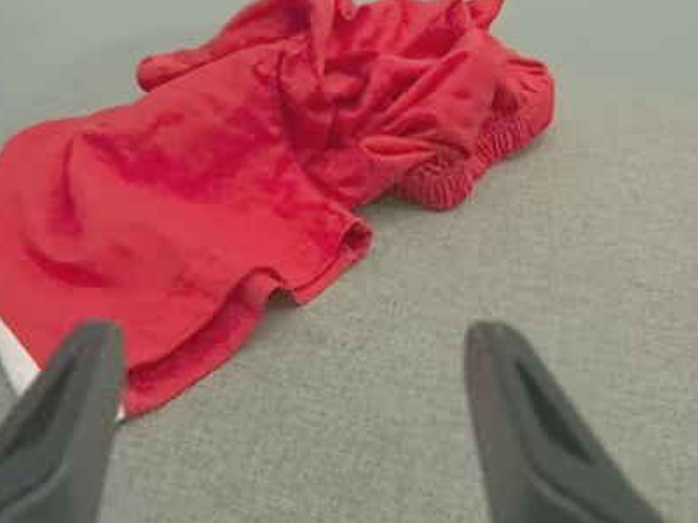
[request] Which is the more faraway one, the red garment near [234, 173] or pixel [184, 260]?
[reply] Probably the red garment near [234, 173].
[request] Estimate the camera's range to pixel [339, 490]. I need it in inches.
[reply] The camera is 8.8 inches from pixel [339, 490].
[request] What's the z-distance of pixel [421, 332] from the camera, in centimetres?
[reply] Roughly 27.5 centimetres.
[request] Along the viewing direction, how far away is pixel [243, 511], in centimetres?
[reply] 21.4 centimetres or so.
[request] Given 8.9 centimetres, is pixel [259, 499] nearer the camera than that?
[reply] no
